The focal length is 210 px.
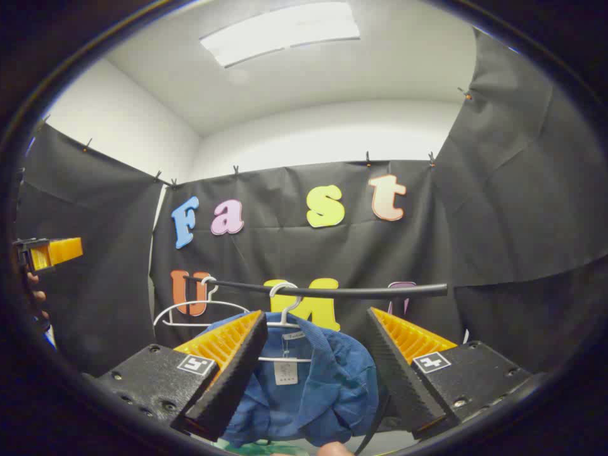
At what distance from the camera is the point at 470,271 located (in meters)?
0.59

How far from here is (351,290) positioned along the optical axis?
27.0 cm

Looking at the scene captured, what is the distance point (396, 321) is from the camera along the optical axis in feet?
0.38

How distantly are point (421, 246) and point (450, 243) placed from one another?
0.16m

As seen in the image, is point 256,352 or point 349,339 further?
point 349,339

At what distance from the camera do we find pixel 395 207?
3.080 feet

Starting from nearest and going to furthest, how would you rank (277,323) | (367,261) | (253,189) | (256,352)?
1. (256,352)
2. (277,323)
3. (367,261)
4. (253,189)

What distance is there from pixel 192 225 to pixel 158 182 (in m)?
0.52

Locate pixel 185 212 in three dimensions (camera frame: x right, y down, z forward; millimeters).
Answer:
(-758, -116, 1130)

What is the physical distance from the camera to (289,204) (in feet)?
3.49

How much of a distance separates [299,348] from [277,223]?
778mm

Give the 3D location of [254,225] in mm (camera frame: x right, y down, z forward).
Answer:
(-256, -17, 1032)

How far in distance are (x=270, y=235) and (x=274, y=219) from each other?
0.343 ft

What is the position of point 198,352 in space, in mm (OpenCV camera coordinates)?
(-58, 75, 78)

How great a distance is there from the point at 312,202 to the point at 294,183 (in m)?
0.18

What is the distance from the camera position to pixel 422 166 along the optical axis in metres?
1.01

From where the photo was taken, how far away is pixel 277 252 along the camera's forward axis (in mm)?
974

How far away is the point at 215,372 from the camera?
0.06 m

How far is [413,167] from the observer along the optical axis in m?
1.02

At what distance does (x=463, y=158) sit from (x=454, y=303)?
73.7cm

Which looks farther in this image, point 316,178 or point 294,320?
point 316,178

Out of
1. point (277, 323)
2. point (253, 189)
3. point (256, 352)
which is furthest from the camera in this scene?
point (253, 189)

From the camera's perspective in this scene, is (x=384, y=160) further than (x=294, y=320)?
Yes
